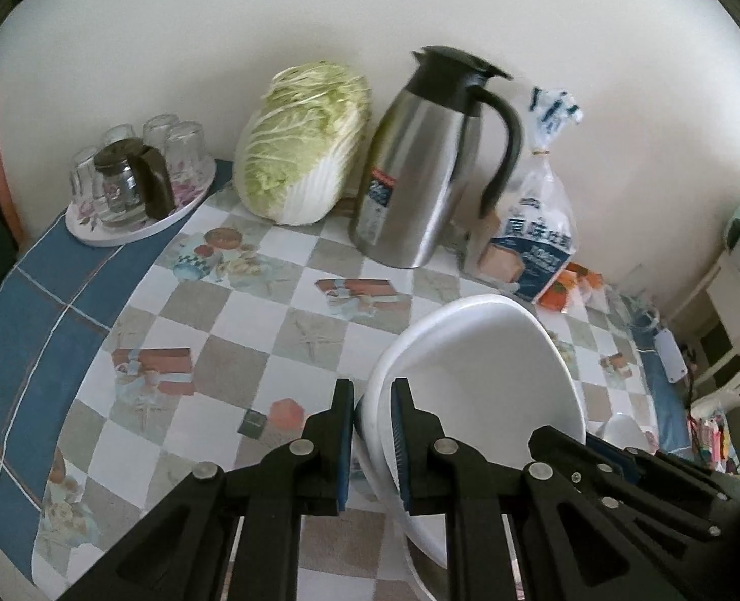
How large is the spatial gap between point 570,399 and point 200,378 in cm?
28.4

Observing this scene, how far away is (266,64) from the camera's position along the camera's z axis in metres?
0.35

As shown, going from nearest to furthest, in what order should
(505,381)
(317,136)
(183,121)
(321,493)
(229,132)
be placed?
(321,493) → (505,381) → (317,136) → (183,121) → (229,132)

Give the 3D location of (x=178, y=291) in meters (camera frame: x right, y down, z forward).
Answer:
(-0.212, -0.011, 0.298)

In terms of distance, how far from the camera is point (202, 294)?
30.5 centimetres

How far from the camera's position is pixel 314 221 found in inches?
15.45

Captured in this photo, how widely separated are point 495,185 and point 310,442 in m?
0.29

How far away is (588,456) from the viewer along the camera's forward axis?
0.317ft

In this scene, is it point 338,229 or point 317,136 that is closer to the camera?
point 317,136

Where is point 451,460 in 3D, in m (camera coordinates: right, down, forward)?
(0.021, 0.041, 0.070)

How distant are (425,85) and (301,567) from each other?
0.45 metres

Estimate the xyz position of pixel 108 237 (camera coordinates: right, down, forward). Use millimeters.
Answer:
(-353, -87, 304)

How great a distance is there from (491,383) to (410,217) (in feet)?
0.80

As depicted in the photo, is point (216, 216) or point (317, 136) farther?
point (216, 216)

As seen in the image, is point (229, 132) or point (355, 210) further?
point (229, 132)

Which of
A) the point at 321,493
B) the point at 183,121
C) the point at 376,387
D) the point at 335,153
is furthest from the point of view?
the point at 183,121

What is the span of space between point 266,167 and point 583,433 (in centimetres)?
35.8

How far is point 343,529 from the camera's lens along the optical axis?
20.0cm

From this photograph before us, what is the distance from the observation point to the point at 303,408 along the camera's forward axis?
261 mm

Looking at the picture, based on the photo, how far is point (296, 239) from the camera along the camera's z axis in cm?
39.3

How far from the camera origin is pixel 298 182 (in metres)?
0.32

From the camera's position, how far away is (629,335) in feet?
1.50

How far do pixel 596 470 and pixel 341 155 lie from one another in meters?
0.35
